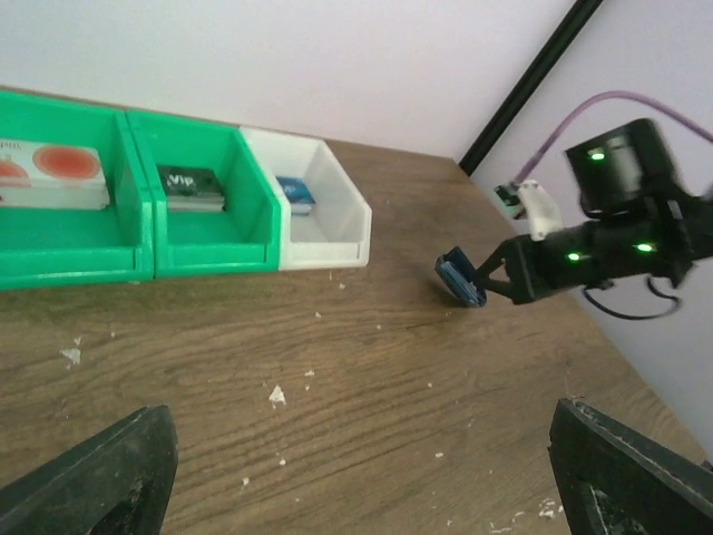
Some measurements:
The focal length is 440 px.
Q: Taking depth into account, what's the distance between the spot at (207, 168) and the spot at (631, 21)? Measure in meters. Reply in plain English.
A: 0.757 metres
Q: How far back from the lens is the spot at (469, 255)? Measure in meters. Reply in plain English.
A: Estimated at 0.715 metres.
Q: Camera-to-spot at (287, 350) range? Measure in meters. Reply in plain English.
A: 0.425 metres.
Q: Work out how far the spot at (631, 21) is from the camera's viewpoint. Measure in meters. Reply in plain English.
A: Maybe 0.748 metres.
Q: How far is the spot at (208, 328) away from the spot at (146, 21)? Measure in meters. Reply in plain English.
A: Straight line: 0.386 metres.
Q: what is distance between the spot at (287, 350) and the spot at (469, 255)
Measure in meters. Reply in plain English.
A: That's roughly 0.396 metres.
